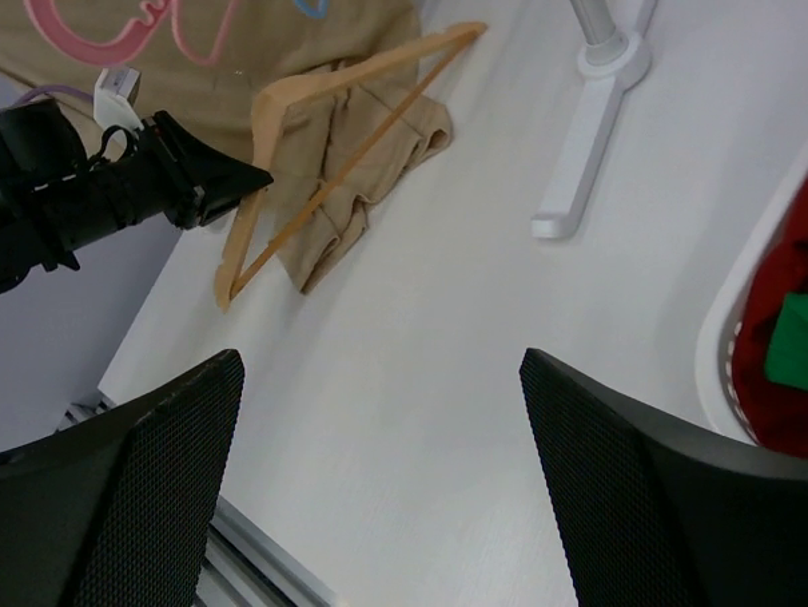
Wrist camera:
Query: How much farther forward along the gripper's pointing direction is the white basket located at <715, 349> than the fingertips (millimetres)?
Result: Still 64 millimetres.
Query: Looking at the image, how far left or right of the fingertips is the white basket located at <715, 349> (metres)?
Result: It comes to 0.168 metres to the right.
